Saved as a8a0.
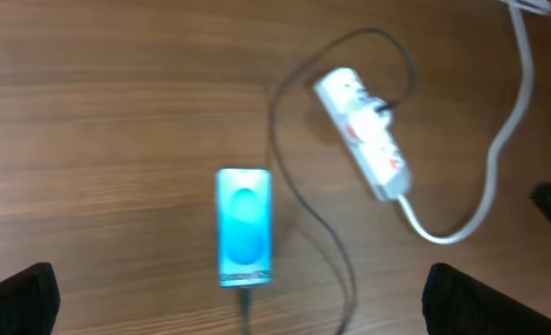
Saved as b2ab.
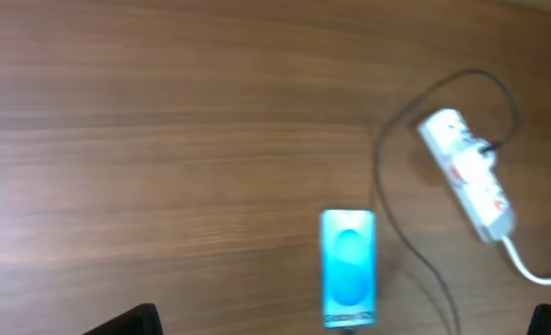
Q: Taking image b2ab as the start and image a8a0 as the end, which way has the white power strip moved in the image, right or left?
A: left
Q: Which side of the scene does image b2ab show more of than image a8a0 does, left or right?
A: left
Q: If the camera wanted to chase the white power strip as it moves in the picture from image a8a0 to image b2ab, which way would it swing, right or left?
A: right
